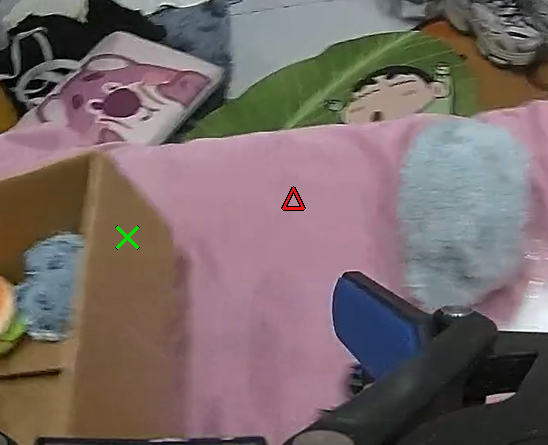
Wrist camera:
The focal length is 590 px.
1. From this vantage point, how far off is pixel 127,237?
28.5 cm.
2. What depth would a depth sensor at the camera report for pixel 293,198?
37.9 cm.
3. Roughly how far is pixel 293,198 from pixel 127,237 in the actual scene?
12.8 cm.
